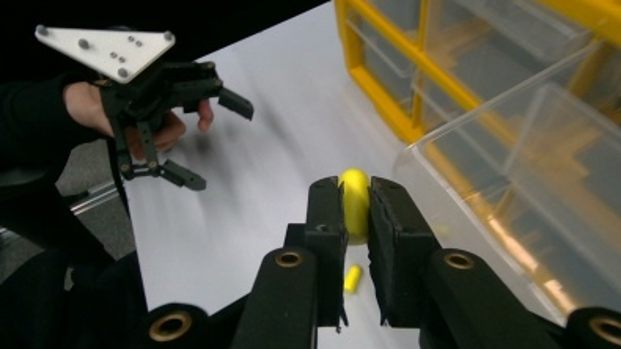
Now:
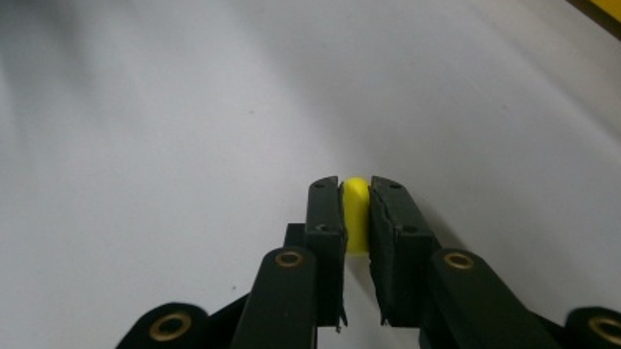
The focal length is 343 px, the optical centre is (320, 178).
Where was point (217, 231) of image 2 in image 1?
hidden
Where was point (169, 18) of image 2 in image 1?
[271, 176]
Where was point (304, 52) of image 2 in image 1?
hidden
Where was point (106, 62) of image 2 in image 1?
[242, 195]
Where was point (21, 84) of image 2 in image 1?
[203, 203]
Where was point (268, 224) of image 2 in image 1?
hidden
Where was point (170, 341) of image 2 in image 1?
on the gripper
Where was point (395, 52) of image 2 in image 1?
hidden
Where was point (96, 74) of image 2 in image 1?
[237, 201]
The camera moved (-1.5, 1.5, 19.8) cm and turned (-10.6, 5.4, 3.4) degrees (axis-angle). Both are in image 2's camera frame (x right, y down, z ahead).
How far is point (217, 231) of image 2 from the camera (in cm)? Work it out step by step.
Same point in image 1: hidden, so can't triangulate
Depth by eye ~ 13.3 cm
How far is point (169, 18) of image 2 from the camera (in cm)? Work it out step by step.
Same point in image 1: (271, 176)
Lens distortion: small
Corrected for the turn = (271, 176) rotated by (10.6, -5.4, -3.4) degrees = (234, 115)
Shift in y = 115 - 18 = 97 px
Pixels from centre = 115 - 178 = -63 px
Depth = (focal length * move down - pixels from centre * move ahead) / shift = (343 * 1.5 - (-63) * 19.8) / 97 = (514.5 - (-1247.4)) / 97 = 1761.9 / 97 = 18.2 cm
